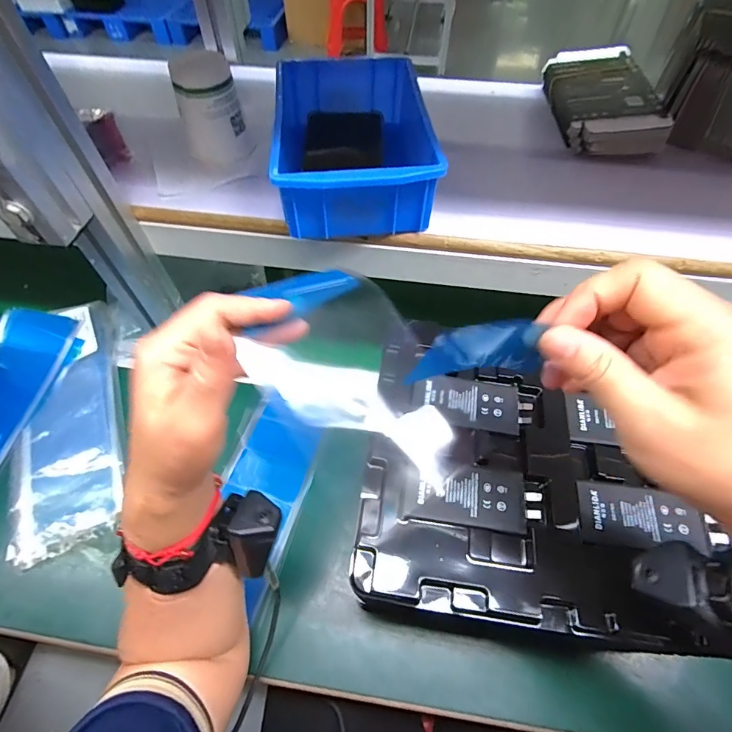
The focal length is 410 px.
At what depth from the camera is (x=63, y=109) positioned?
0.982 feet

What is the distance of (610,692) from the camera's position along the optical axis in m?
0.387

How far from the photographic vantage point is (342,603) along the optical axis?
408 mm

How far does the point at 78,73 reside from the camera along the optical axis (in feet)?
1.753

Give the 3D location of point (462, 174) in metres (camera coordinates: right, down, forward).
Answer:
(0.115, -0.230, 0.497)

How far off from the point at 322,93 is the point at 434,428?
35.0 cm

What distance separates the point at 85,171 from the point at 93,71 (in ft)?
1.166

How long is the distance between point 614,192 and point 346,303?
14.47 inches

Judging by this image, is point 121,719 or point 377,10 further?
point 377,10

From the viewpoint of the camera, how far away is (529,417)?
1.071ft

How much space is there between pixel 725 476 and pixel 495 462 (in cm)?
15.9

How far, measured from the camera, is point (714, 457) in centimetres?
15.8

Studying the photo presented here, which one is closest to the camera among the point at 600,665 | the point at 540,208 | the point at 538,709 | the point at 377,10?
the point at 538,709

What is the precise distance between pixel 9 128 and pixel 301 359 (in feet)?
0.771

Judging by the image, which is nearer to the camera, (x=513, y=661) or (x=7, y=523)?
(x=513, y=661)

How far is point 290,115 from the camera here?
426mm

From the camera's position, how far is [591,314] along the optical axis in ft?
0.605

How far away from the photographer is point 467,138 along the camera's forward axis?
1.560ft

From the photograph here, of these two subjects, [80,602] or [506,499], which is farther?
[80,602]

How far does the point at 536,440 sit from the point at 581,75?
0.403 m

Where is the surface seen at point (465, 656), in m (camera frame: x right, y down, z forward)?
(0.091, 0.267, 0.382)

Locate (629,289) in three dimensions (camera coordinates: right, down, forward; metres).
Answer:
(0.110, -0.032, 0.173)

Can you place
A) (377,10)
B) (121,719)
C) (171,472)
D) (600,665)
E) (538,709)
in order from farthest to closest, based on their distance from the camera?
(377,10)
(600,665)
(538,709)
(121,719)
(171,472)
